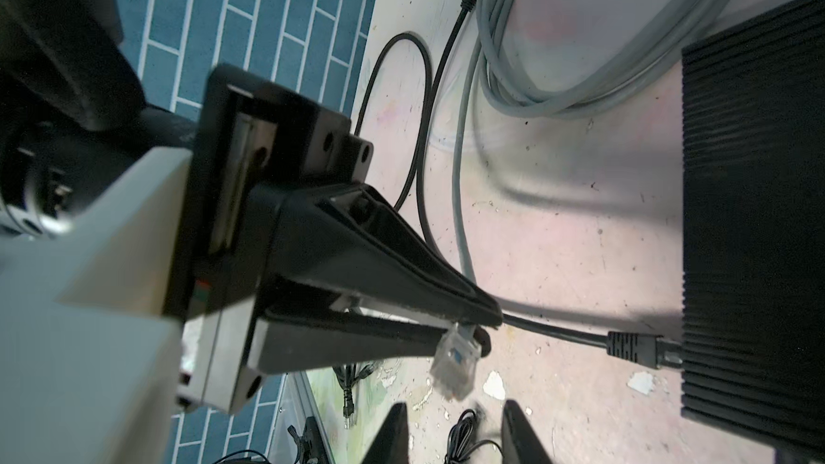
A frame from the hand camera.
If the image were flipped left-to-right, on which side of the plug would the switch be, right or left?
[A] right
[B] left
B
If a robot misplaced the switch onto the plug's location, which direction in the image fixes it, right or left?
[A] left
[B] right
B
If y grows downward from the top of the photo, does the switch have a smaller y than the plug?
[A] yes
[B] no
A
